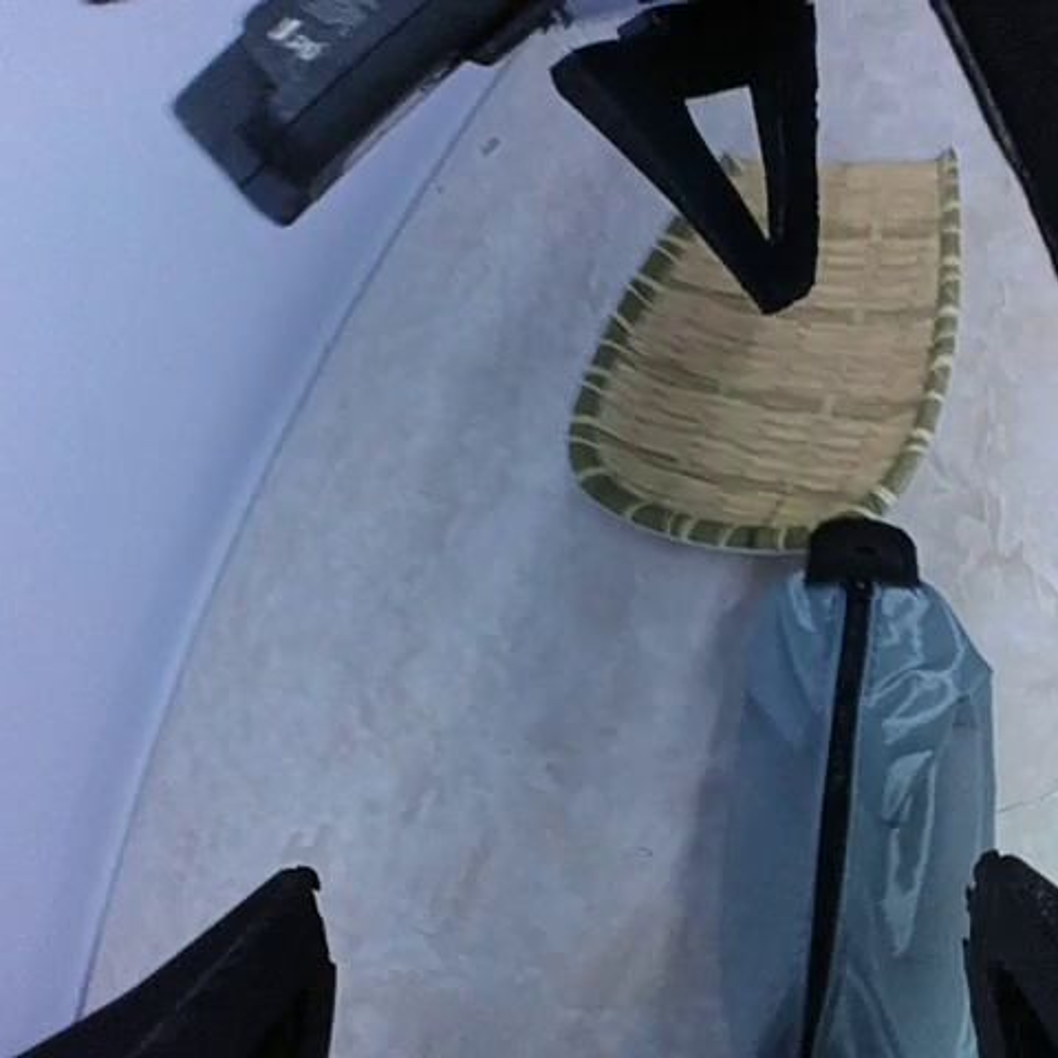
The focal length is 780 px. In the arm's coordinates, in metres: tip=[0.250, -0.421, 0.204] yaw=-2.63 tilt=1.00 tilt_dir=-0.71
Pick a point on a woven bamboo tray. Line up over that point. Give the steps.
Woven bamboo tray: pixel (735, 428)
Spot straight below the gripper: (823, 894)
Offset right in the picture ~ -0.047 m
Offset up in the picture ~ 0.196 m
Picture right, in the arm's axes = (cos(yaw), sin(yaw)) = (cos(-2.63), sin(-2.63)) = (-0.872, -0.490)
Picture up, in the arm's axes = (-sin(yaw), cos(yaw)) = (0.490, -0.872)
Move = offset right * picture right + offset up * picture up = -0.047 * (-0.872, -0.490) + 0.196 * (0.490, -0.872) = (0.137, -0.148) m
Goal = tip + move = (0.250, -0.421) + (0.137, -0.148) = (0.387, -0.569) m
Distance to move = sqrt(0.137**2 + (-0.148)**2) = 0.202 m
Lined up to begin with (within 0.02 m)? 0.202 >= 0.02, so no
